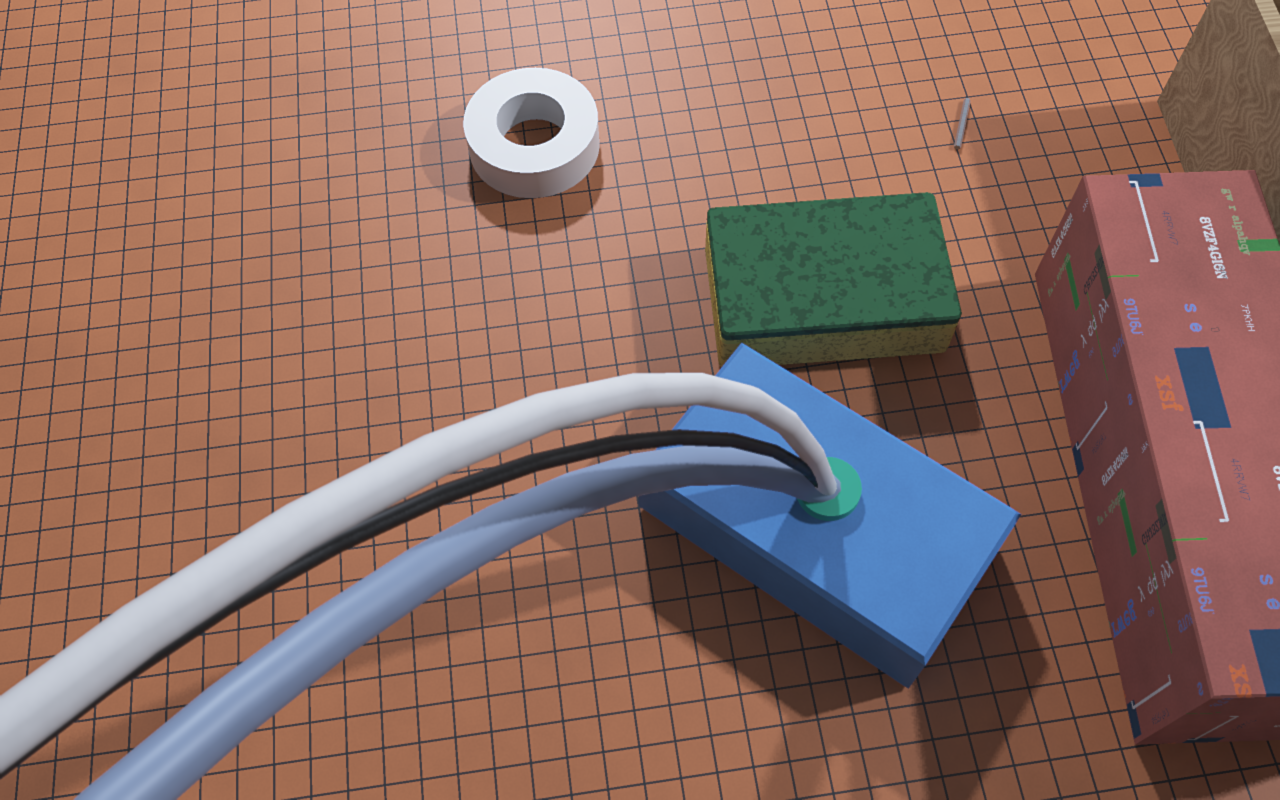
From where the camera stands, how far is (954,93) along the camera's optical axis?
1.934ft

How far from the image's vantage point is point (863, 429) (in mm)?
466

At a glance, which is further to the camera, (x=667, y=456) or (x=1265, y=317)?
(x=1265, y=317)

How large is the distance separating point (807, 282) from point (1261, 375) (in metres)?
0.173

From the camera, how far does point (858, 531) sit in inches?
17.59

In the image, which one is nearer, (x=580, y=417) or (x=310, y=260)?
(x=580, y=417)

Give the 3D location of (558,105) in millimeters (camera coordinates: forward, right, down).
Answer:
(569, -38, -138)

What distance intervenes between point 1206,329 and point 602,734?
0.879 feet

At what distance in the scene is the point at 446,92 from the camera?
596 millimetres

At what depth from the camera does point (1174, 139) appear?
571 mm

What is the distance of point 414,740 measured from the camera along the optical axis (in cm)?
45.1

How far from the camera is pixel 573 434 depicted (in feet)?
1.668

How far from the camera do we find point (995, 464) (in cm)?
49.8

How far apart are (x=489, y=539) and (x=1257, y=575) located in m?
0.258

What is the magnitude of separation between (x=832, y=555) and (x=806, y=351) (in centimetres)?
10.3

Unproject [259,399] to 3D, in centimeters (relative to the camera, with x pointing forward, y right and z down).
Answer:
(51.9, -16.3, 0.0)

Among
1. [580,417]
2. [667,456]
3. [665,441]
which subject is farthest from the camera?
[667,456]

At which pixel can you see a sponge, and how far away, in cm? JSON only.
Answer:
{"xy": [831, 279], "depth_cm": 50.5}
